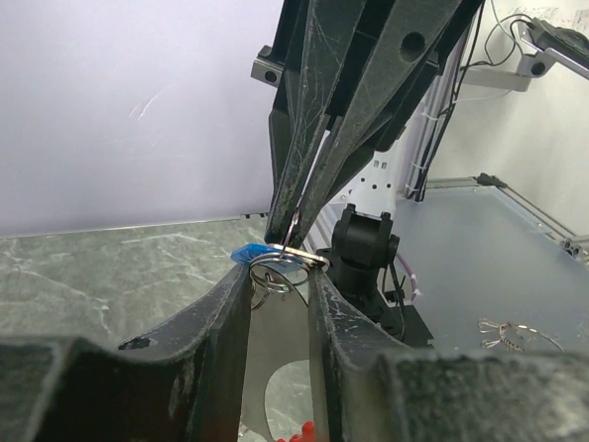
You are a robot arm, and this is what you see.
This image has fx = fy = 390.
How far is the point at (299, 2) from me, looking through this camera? Approx. 15.6 cm.
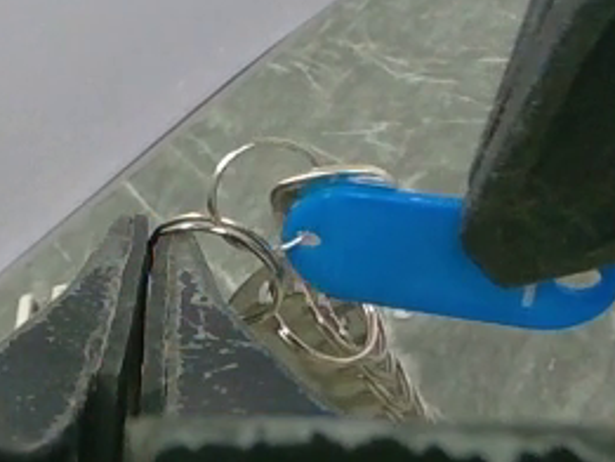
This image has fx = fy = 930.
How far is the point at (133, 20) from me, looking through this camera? Approx. 65.6 cm.
